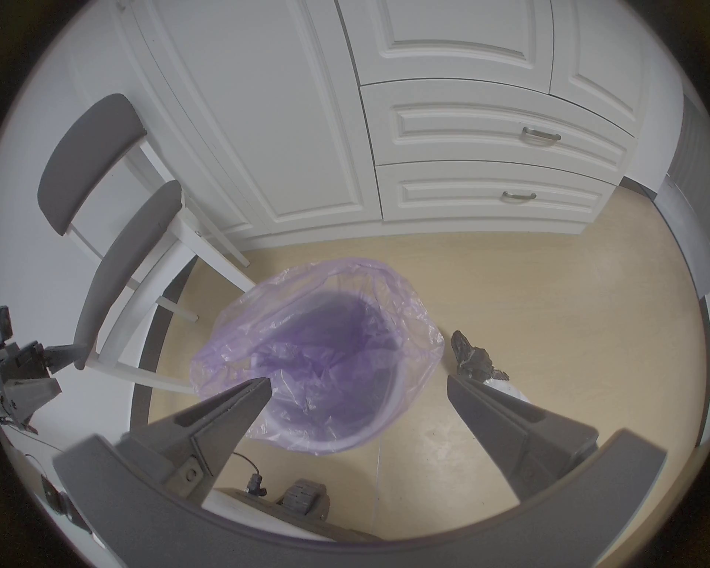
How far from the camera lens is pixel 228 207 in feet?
1.776

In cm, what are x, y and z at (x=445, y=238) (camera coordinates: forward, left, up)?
(57.9, -29.2, 14.9)

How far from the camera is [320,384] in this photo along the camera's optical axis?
0.228 m

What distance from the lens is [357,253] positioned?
63.3 cm

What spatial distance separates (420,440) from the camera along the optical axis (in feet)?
1.105

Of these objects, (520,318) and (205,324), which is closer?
(520,318)

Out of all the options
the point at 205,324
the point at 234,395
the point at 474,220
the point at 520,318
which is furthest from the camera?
the point at 205,324

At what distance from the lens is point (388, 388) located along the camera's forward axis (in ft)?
0.682

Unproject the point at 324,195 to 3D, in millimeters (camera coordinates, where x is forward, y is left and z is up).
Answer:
(500, 85, 249)

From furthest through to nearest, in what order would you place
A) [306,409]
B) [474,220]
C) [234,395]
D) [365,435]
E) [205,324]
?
[205,324] > [474,220] > [306,409] > [365,435] > [234,395]

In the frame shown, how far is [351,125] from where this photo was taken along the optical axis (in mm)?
328

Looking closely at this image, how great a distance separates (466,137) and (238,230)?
763 mm

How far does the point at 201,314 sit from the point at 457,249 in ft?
3.258

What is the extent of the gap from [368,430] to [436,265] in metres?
0.476

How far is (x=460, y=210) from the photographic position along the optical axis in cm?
48.8

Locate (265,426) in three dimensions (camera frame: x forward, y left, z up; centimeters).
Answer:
(19.7, 11.5, -18.1)

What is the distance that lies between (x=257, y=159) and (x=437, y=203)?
0.494 meters

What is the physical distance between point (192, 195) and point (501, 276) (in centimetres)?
100.8

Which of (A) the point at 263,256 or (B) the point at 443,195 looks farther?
(A) the point at 263,256

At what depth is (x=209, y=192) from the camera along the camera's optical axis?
480 millimetres

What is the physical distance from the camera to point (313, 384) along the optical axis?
0.229 metres

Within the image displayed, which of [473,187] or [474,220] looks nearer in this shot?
[473,187]

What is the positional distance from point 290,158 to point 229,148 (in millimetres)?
167
